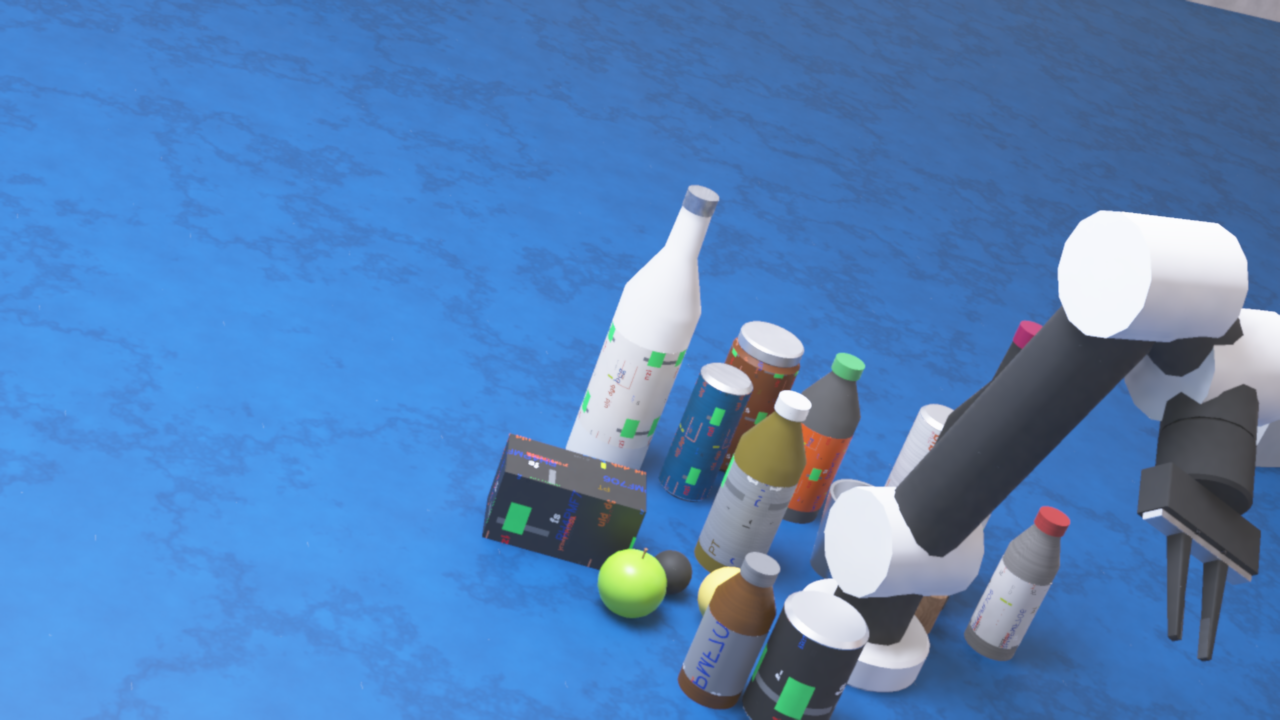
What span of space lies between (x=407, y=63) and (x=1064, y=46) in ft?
5.991

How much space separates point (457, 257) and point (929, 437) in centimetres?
60.0

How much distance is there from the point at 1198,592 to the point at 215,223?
1134 millimetres

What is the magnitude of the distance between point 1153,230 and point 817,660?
17.09 inches

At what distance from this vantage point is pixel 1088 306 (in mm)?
1423

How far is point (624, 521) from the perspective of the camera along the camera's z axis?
1677mm

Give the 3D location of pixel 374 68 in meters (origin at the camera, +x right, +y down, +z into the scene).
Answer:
(-0.362, -0.397, 2.577)

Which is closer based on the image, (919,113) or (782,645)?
(782,645)

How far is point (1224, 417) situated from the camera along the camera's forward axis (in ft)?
4.752

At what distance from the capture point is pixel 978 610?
1793 millimetres

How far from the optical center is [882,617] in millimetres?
1666

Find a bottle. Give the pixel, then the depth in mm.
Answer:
[731, 635], 1545 mm

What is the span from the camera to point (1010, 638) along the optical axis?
178.0 centimetres

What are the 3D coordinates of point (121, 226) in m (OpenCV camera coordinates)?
(-0.538, -0.138, 1.961)

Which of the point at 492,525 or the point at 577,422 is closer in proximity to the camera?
the point at 492,525

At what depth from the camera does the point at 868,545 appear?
1633mm

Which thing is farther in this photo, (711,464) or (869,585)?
(711,464)

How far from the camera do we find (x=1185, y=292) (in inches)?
54.84
